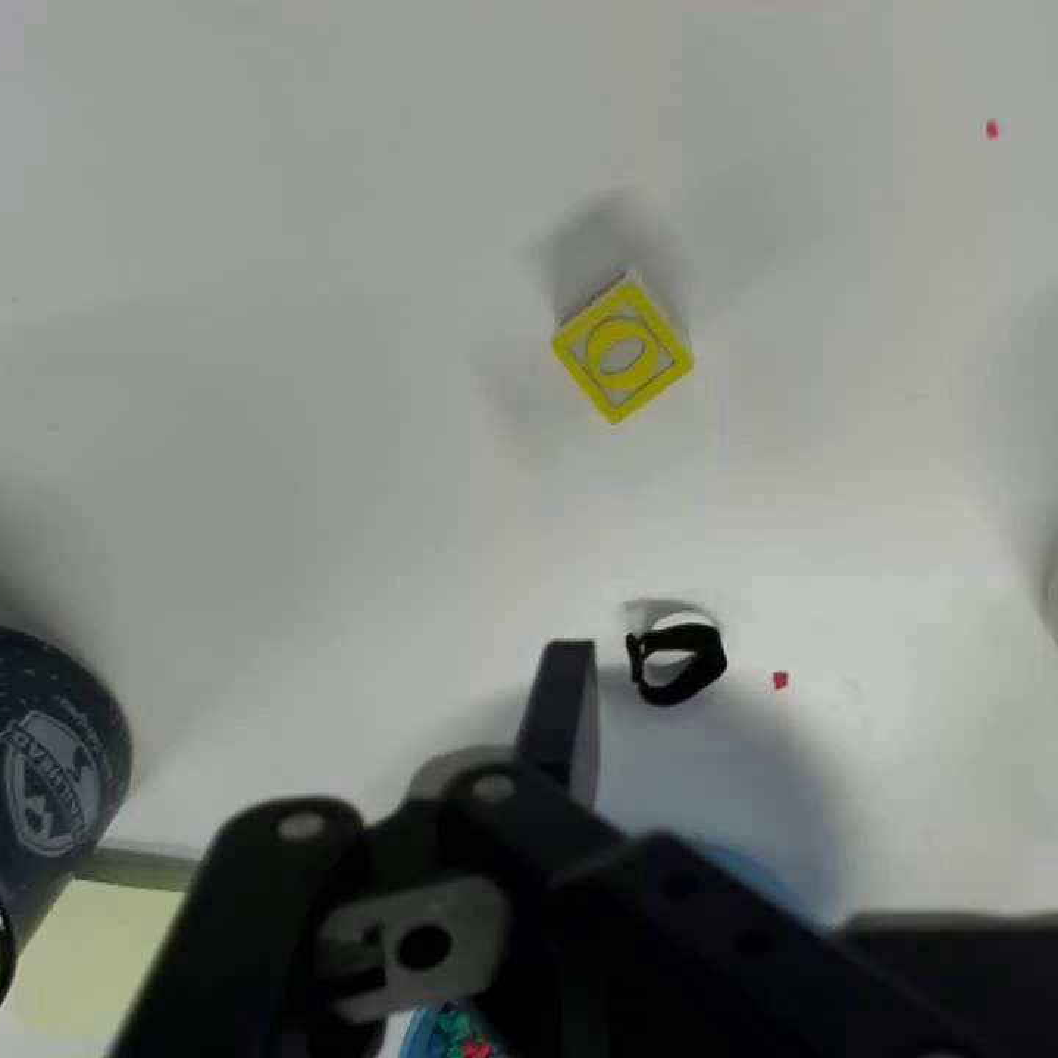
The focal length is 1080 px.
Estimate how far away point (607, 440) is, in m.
0.345
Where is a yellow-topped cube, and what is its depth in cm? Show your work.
Pixel: (619, 347)
Edge pixels: (589, 303), (655, 396)
Apparent span = sqrt((655 - 589)**2 + (396 - 303)**2) = 114 px
Physical span ~ 3.1 cm
Distance from the camera = focal length * physical span / apparent span = 1080 * 3.1 / 114 = 29.4 cm
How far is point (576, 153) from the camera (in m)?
0.307
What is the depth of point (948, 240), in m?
0.322
